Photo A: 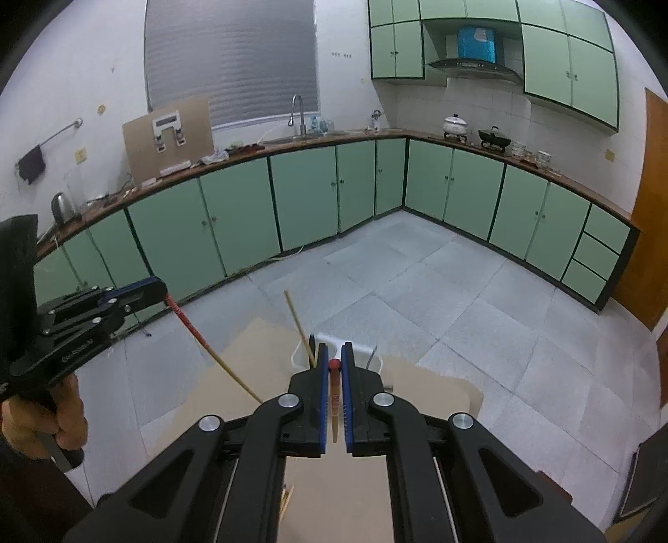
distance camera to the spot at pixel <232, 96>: 143.5 centimeters
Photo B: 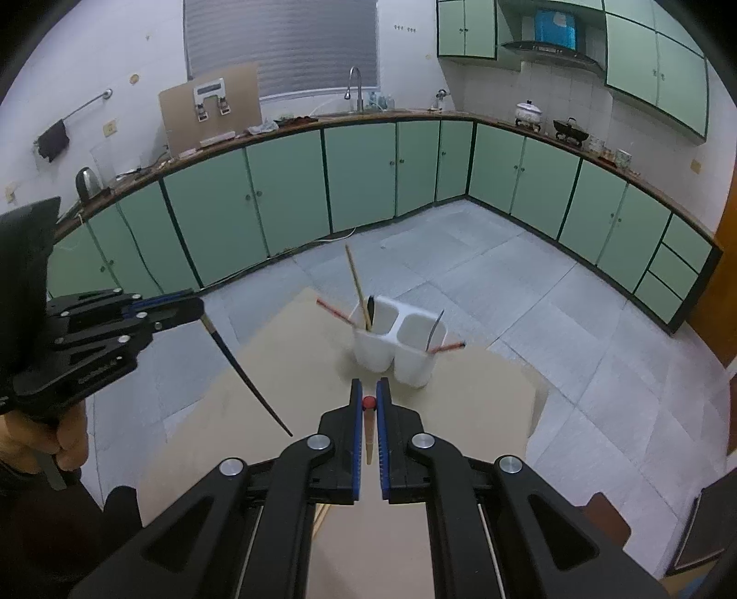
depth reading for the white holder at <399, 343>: 42.3 centimeters
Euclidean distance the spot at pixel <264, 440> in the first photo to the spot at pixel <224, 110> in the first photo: 210.1 centimeters
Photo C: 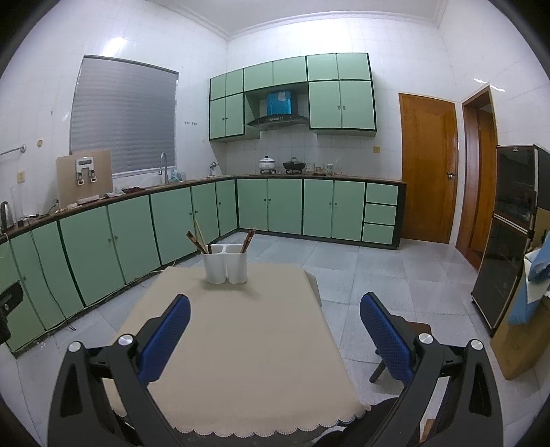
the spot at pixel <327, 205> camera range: 243.4 centimeters
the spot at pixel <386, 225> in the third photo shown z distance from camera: 220.5 centimeters
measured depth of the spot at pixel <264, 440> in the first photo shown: 6.1 centimeters
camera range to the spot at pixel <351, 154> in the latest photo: 262.1 centimeters
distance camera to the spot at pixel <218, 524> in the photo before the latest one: 4.3 centimeters
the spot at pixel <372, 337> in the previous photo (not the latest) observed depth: 43.8 centimeters
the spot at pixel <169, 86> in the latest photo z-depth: 200.8 centimeters
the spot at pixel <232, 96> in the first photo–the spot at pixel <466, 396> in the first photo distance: 219.5 centimeters
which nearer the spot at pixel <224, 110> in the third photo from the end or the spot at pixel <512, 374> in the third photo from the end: The spot at pixel <512, 374> in the third photo from the end
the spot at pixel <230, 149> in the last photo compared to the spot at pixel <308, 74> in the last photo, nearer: The spot at pixel <308, 74> in the last photo
